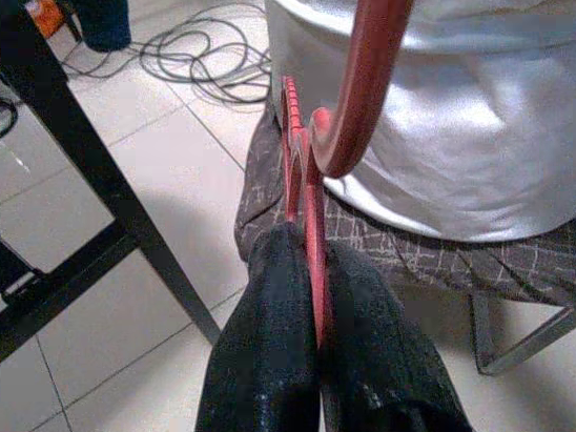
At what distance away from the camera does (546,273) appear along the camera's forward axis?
0.413 meters

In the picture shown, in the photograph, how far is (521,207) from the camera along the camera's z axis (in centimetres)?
36.0

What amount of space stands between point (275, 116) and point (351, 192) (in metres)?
0.153

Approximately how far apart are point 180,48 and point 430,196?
1180 mm

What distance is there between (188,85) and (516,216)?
1062 mm

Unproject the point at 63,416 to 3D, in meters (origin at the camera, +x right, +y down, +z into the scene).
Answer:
(-0.411, 0.368, 0.759)

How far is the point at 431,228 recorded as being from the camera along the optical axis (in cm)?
39.0

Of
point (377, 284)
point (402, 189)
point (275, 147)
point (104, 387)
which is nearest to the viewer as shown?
point (377, 284)

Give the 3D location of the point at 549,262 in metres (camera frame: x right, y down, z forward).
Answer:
(0.248, 0.044, 0.410)

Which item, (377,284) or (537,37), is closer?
(377,284)

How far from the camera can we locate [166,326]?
2.734 feet

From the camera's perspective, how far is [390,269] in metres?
0.438

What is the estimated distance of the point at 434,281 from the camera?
446 millimetres

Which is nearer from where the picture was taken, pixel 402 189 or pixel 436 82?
pixel 436 82

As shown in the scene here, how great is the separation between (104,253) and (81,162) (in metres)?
0.105

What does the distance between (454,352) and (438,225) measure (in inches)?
19.56

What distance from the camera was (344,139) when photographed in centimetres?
6.2

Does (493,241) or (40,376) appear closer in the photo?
(493,241)

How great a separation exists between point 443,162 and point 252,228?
0.693ft

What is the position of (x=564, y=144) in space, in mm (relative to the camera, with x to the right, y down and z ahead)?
(191, -49, 298)

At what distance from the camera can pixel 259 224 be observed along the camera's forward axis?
45.4cm

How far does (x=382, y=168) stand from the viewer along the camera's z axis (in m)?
0.365

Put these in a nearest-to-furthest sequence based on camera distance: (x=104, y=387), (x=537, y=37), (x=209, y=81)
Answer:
(x=537, y=37) → (x=104, y=387) → (x=209, y=81)
